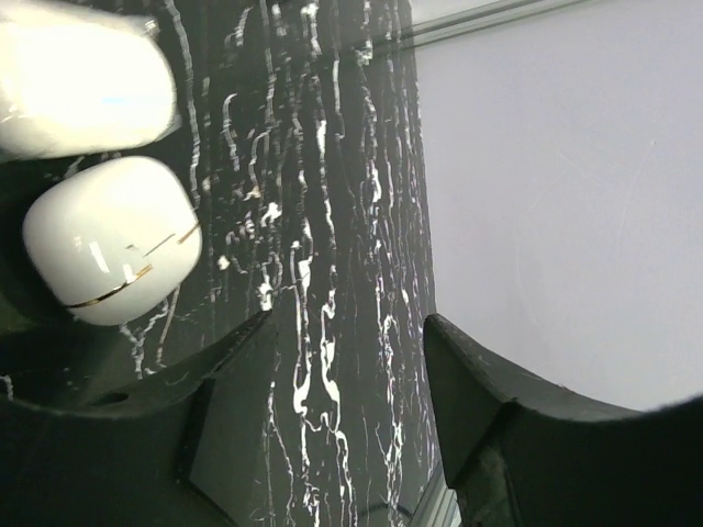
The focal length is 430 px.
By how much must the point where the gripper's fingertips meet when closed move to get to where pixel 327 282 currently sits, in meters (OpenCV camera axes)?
(-0.016, -0.008, 0.156)

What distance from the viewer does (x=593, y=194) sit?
0.65 meters

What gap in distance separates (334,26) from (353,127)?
0.275 feet

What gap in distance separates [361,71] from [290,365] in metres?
0.30

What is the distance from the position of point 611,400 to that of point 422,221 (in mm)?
394

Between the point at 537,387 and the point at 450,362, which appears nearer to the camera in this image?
the point at 537,387

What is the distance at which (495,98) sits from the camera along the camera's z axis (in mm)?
710

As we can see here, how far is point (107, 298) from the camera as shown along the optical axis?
11.6 cm

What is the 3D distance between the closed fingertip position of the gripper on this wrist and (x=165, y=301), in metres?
0.07

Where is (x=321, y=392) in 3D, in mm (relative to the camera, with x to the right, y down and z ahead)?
(-21, 82, 281)

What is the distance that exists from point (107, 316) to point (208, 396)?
6.0 cm

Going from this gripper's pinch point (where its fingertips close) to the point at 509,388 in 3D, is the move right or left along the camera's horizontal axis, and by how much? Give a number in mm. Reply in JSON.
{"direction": "right", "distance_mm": 32}

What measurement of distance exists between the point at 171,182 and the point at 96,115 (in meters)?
0.03

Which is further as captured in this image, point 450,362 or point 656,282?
point 656,282

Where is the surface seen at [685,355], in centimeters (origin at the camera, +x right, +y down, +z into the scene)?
(47.8, 12.6, 60.8)

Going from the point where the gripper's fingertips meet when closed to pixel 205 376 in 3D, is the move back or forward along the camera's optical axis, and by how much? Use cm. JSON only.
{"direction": "back", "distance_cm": 6.2}

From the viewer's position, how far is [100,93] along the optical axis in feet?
0.40

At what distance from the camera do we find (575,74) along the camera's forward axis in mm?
668

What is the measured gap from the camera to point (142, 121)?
13.7 centimetres

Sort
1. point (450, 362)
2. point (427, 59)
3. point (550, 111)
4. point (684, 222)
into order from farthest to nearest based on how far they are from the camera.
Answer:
point (427, 59)
point (550, 111)
point (684, 222)
point (450, 362)

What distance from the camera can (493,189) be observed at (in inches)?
27.79

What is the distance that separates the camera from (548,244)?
0.67 meters

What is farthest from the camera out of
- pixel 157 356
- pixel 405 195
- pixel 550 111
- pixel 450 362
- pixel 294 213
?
pixel 550 111

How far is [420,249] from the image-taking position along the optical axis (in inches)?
23.41

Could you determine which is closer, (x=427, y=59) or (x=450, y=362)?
(x=450, y=362)

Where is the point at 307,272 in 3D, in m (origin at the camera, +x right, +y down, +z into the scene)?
(-0.030, 0.003, 0.275)

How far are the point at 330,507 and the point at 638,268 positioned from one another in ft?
1.92
